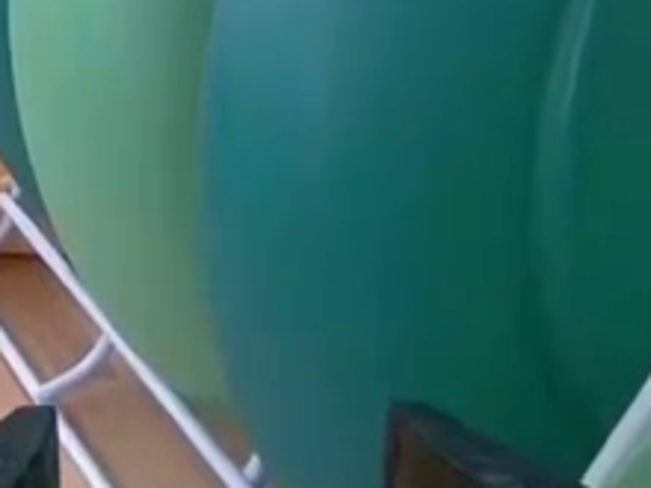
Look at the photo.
Of the point at x=247, y=468 and the point at x=486, y=409, which one is farther from the camera? -> the point at x=247, y=468
checking depth order, the point at x=45, y=456 or the point at x=78, y=332 nearer the camera? -> the point at x=45, y=456
Q: distance between the point at x=424, y=462 and the point at x=45, y=456? -> 1.4 in
I'm wondering how far the point at x=247, y=468 is from the point at x=486, y=409. -> 5.4 in
Looking at this photo, what's the depth of the point at x=424, y=462? -> 3.8 in
Depth reading at the point at x=60, y=403? -> 11.5 in
What's the spatial distance between the point at x=60, y=403 and the point at x=78, y=332? -> 1.4 in
